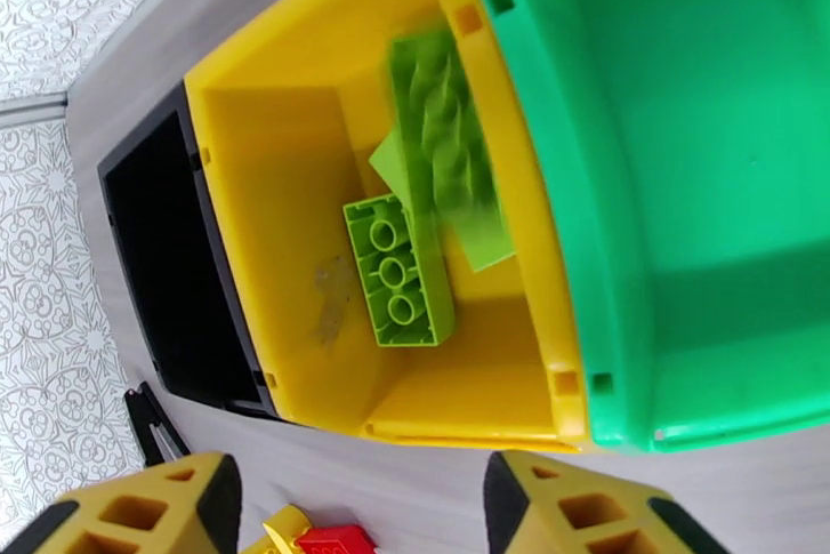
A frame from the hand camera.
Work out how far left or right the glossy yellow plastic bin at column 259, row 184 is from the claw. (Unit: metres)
Looks like 0.045 m to the left.
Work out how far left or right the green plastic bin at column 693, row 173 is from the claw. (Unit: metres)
Looks like 0.109 m to the right.
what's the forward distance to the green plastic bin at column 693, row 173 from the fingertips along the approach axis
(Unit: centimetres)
Close to 7.3 cm.
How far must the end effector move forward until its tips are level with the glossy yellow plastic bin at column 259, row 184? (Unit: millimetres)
114 mm.
